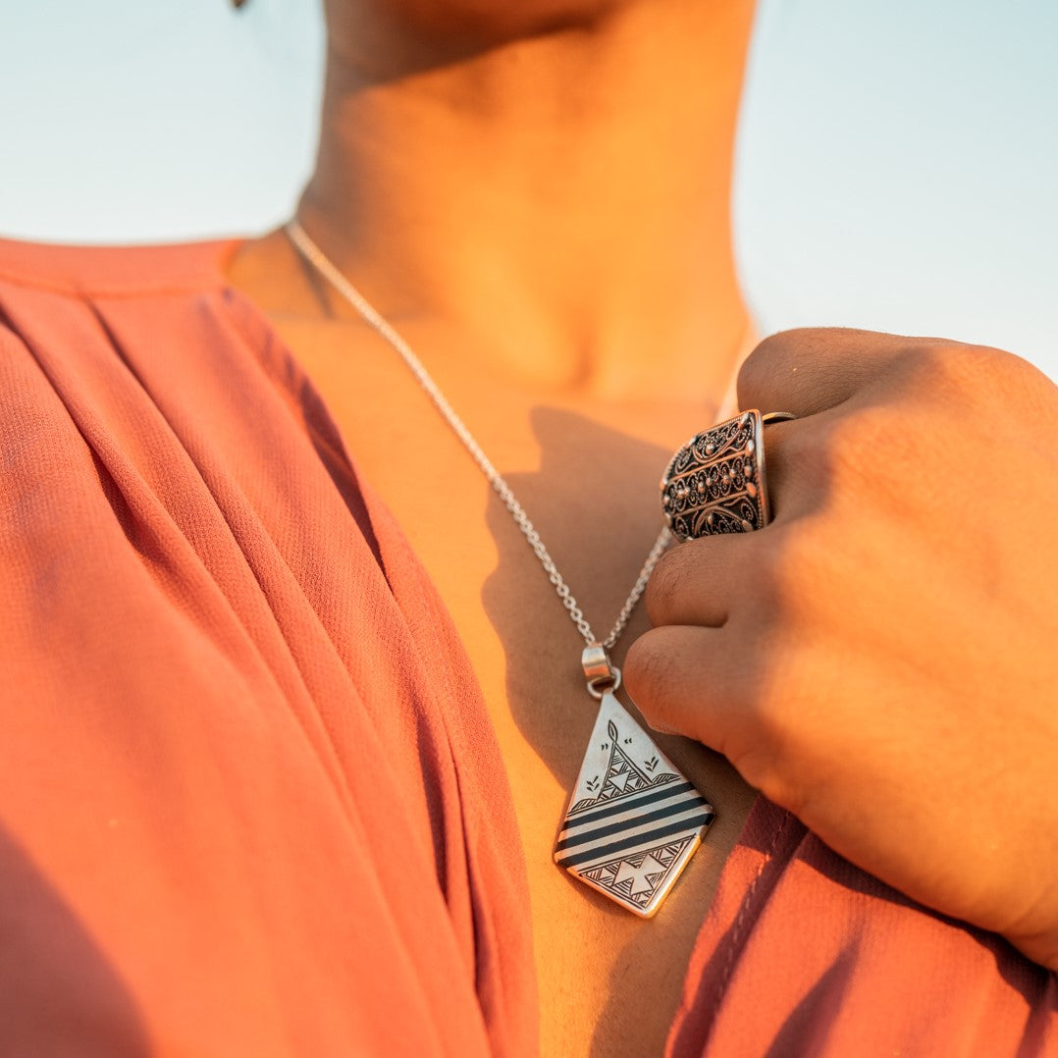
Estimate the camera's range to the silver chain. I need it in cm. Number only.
36.0
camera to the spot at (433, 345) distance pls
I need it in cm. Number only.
39.4
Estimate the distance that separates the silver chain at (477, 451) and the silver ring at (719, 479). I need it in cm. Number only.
8.7
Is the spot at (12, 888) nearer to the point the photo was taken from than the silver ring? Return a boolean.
True
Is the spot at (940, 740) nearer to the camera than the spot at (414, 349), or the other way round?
spot at (940, 740)
